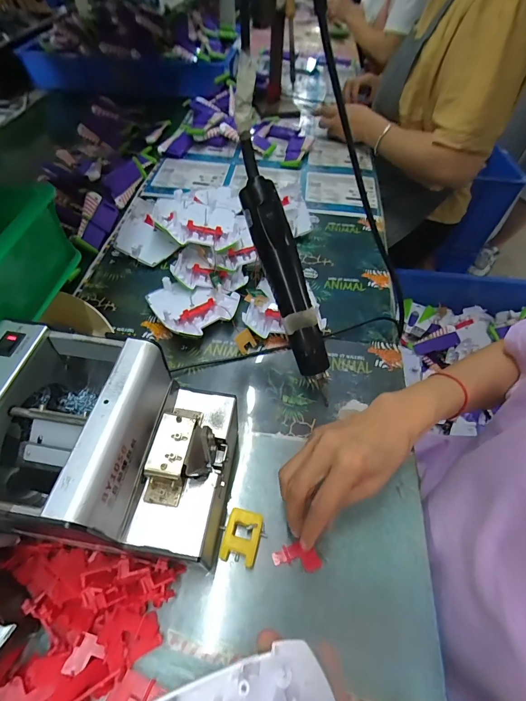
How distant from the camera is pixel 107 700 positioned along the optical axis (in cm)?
23.8

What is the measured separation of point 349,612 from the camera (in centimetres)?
27.6

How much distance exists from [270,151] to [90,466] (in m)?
0.690

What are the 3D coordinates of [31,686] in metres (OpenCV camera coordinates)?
(-0.157, 0.227, 0.232)

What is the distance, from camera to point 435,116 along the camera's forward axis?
61.3 centimetres

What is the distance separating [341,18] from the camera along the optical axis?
912mm

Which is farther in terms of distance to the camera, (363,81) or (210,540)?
(363,81)

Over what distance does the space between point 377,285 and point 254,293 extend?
18.8 cm

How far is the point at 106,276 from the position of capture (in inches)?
19.22

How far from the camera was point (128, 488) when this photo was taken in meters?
0.238

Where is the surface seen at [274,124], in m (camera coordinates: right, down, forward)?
(0.025, -0.501, 0.762)

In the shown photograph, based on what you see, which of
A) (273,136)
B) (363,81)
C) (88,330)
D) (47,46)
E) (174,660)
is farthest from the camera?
(363,81)

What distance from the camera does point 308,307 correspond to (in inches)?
13.96

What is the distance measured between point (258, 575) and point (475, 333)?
766 mm

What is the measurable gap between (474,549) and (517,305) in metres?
0.832

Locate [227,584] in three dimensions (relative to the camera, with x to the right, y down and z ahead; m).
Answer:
(-0.030, 0.192, 0.283)

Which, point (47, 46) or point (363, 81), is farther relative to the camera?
point (363, 81)

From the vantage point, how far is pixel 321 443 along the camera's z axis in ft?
0.869

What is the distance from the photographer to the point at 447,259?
53.17 inches

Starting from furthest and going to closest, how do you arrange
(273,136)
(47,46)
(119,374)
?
(47,46) > (273,136) > (119,374)

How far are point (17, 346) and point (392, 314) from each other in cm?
41.2

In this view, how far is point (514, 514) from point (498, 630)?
0.245 ft

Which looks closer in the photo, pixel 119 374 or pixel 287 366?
pixel 119 374
